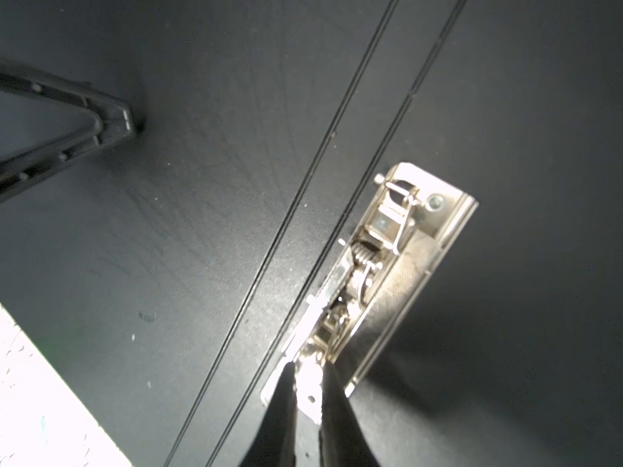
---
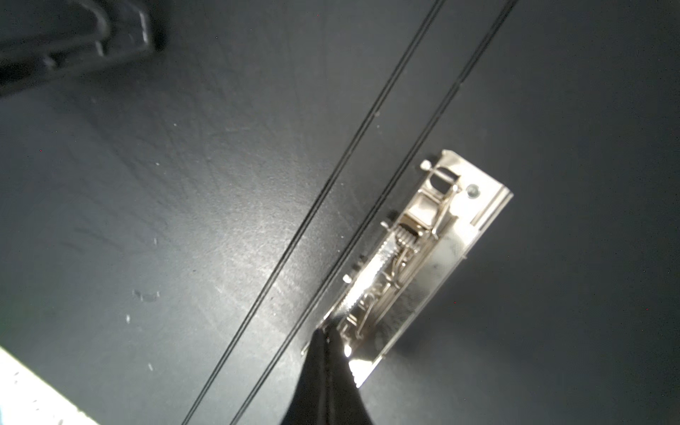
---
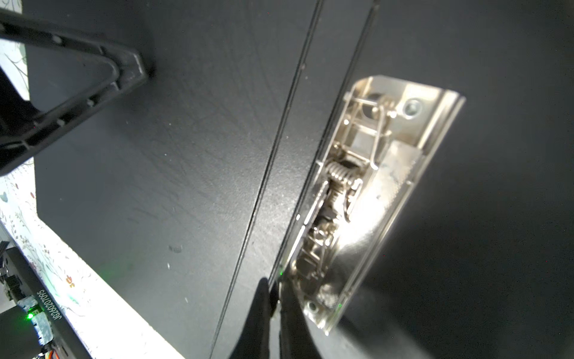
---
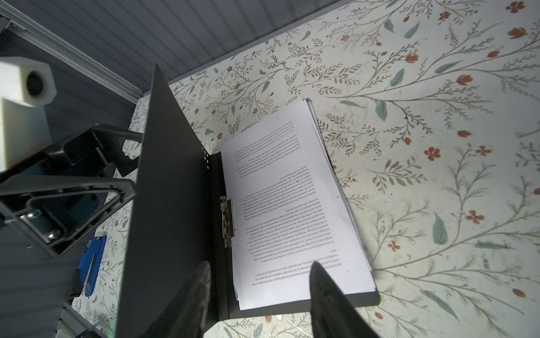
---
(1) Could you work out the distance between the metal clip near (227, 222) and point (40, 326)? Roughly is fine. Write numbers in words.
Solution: Seventy-one centimetres
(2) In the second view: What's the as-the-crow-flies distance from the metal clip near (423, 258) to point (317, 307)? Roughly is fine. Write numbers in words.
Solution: Five centimetres
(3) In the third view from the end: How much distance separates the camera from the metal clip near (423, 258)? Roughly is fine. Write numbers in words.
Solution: Nine centimetres
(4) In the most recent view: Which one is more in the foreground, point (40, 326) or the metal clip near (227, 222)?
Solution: The metal clip near (227, 222)
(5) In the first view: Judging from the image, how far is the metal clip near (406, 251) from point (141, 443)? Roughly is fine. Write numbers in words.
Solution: Seventeen centimetres
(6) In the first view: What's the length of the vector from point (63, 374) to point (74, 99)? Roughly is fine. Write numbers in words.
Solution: Sixteen centimetres
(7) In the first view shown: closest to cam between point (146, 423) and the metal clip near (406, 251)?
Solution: The metal clip near (406, 251)
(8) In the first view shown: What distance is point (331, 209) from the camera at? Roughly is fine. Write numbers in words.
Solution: Ten centimetres
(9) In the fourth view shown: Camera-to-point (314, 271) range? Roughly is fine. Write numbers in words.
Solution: Nine centimetres
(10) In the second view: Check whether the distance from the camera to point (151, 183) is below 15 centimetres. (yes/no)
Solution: Yes
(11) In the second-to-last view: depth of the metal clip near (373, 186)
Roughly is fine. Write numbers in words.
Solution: Eight centimetres
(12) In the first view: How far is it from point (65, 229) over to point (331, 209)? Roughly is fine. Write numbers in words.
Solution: Seventeen centimetres
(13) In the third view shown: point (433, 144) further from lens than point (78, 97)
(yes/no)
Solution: No
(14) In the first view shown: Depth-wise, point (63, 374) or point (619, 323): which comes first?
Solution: Point (619, 323)
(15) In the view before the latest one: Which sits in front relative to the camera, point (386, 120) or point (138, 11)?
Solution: Point (386, 120)
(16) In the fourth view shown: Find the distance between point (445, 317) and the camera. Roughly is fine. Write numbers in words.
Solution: Twenty centimetres
